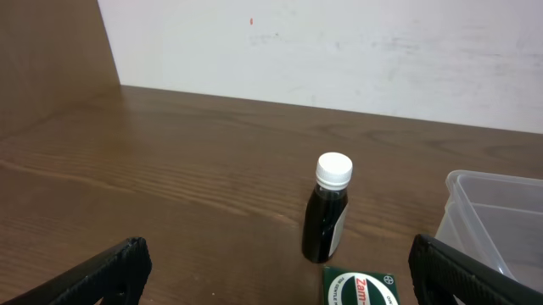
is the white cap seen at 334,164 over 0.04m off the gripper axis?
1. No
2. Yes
2.
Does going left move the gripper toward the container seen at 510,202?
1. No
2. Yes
1.
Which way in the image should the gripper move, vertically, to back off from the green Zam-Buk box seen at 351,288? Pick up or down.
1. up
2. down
1.
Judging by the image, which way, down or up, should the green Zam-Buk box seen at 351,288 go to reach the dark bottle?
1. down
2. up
2.
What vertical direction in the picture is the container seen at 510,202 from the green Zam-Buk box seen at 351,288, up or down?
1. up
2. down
1.
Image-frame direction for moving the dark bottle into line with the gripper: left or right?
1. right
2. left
2.
